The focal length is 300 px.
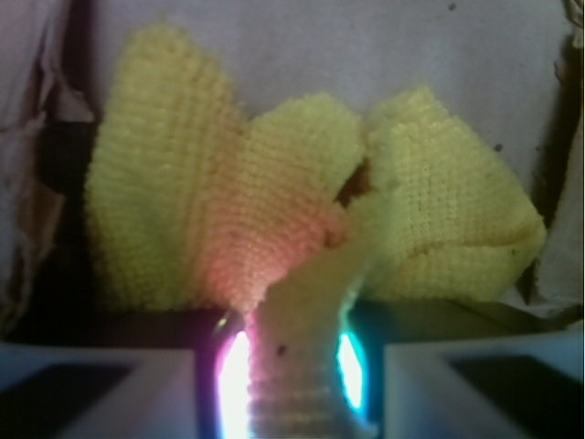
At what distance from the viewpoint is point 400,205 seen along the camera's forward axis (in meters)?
0.062

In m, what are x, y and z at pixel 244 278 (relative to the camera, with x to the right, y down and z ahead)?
(-0.007, 0.011, 0.060)

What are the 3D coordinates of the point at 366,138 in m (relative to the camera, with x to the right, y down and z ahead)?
(0.018, -0.017, 0.060)

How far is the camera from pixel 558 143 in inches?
2.64

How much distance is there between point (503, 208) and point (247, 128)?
58mm

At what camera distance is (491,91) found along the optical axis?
61 millimetres

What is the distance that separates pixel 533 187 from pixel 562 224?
0.039ft

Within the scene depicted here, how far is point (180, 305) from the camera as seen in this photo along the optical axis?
5.8cm

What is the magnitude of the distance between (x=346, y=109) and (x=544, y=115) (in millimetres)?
49

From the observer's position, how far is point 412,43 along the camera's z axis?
0.185 ft

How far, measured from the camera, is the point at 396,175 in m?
0.061

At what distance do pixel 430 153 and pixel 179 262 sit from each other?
55 mm

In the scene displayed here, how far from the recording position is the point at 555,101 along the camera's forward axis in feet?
0.208

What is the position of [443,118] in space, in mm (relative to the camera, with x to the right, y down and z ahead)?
(34, -22, 61)

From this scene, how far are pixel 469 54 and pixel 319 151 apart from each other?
1.50 inches

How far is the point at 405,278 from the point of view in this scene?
6.4cm

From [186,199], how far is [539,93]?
81 millimetres

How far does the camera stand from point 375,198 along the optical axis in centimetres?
6.1
